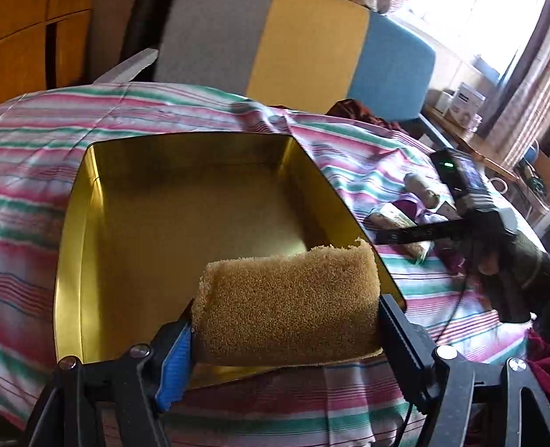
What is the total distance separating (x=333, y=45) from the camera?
32.82 inches

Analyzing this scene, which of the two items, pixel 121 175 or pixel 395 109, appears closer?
pixel 121 175

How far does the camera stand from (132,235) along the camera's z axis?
0.823 ft

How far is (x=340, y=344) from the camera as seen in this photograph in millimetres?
91

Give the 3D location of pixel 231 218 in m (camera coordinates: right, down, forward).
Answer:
(-0.048, -0.006, 0.302)

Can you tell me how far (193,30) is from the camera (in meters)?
0.77

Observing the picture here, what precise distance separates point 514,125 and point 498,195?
0.96 meters

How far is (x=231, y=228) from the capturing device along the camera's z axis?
0.956ft

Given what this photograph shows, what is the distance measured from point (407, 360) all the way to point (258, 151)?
0.33 metres

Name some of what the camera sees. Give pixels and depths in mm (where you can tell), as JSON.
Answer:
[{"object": "striped cloth", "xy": [4, 189]}, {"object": "gold tin", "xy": [79, 225], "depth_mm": 220}]

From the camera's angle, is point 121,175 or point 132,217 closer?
point 132,217

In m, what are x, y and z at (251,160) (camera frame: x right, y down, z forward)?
(-0.033, -0.088, 0.369)

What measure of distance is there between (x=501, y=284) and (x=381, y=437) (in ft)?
0.65

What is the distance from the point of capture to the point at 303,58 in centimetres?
86.0

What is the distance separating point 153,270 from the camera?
232 millimetres

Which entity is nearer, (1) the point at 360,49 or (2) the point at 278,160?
(2) the point at 278,160

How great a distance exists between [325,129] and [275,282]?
45.2 cm

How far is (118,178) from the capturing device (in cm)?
29.8
